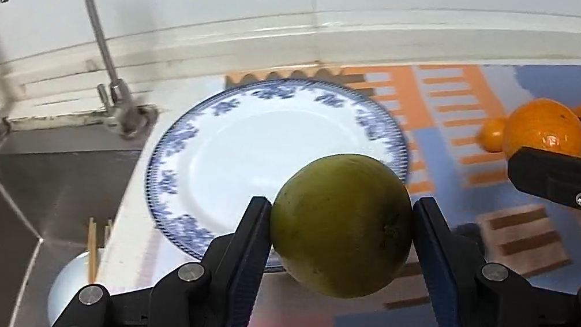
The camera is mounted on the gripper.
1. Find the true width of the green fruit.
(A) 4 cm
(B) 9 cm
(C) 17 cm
(A) 4 cm
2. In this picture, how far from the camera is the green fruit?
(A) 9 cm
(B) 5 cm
(A) 9 cm
